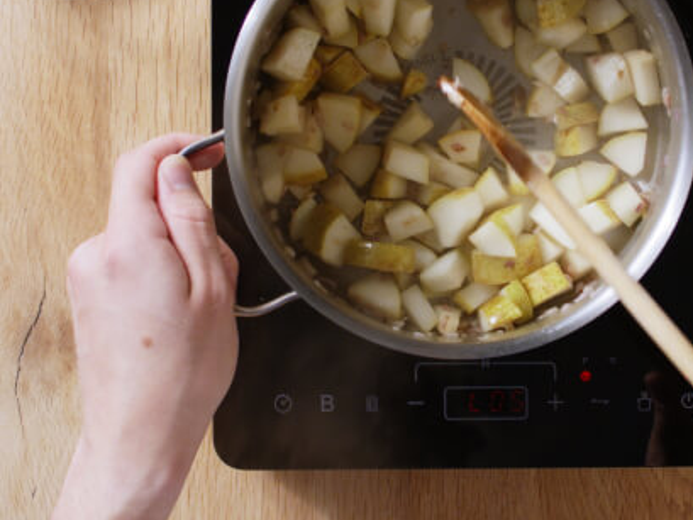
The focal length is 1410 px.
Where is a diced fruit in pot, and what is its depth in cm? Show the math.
Location: (290, 55)
Opposite edges: (271, 75), (316, 31)
Apparent size = sqrt((316 - 271)**2 + (75 - 31)**2) = 63 px
Actual size ~ 3.1 cm
Depth = focal length * actual size / apparent size = 1410 * 3.1 / 63 = 69.4 cm
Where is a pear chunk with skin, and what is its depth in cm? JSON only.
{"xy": [492, 12], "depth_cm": 74.7}
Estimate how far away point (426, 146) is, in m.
0.755
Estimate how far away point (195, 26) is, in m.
0.774
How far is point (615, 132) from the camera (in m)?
0.741
